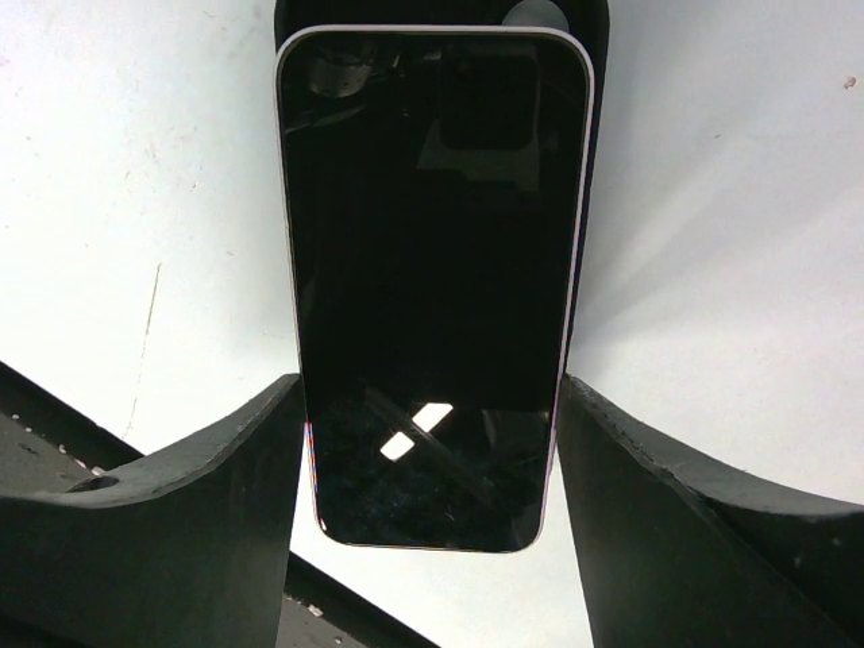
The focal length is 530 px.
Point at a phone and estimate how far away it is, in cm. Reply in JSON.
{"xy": [436, 141], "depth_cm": 12.0}
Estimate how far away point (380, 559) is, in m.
0.213
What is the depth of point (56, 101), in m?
0.142
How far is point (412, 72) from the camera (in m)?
0.114
